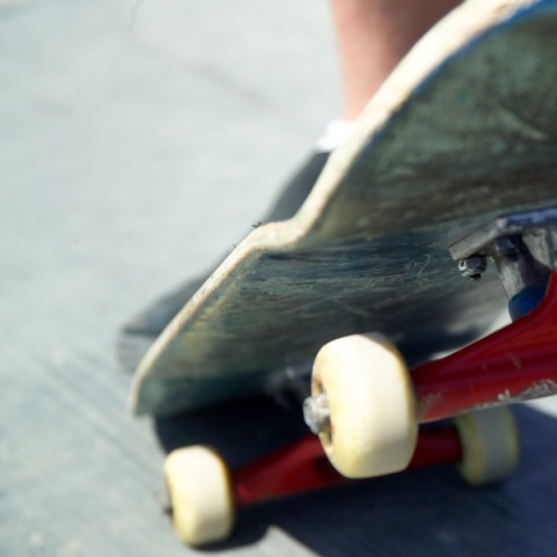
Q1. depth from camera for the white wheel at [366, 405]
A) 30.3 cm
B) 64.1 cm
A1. B)

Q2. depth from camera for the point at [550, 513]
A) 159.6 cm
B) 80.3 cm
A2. B)

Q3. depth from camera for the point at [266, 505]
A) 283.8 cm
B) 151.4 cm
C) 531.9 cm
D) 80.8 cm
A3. D)

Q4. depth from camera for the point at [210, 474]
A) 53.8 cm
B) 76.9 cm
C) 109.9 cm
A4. B)

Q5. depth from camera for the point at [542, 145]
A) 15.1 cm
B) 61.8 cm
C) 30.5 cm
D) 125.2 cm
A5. B)

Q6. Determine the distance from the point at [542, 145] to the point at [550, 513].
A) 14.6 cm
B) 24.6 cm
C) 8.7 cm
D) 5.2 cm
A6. B)

